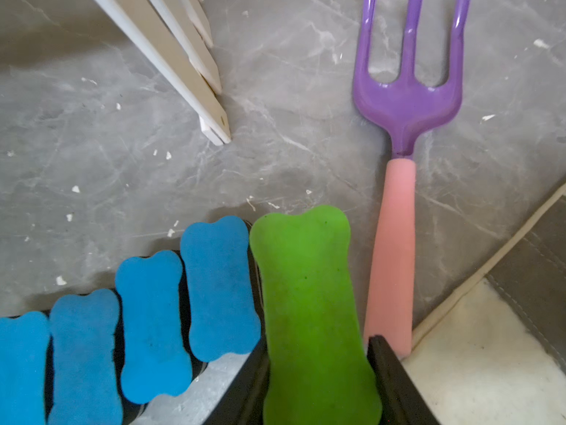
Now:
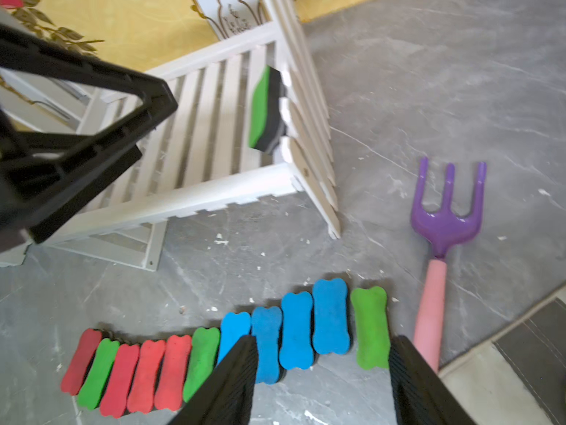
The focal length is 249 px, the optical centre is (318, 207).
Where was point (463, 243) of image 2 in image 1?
[435, 130]
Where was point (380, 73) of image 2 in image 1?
out of view
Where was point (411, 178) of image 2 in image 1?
[348, 28]
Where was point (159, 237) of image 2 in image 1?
out of view
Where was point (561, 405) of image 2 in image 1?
out of view
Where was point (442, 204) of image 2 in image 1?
[400, 69]
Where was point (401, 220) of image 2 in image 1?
[337, 102]
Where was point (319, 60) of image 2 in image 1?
out of view
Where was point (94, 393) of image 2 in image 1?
out of view
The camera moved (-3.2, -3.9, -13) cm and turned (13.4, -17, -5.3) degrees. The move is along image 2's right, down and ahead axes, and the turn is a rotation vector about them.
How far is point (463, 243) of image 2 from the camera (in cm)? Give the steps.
Same point in image 1: (435, 130)
Lens distortion: small, but non-square pixels can throw off triangulation
Depth by eye ≈ 27.2 cm
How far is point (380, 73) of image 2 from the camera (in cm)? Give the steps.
Same point in image 1: out of view, so can't triangulate
Depth by eye ≈ 40.1 cm
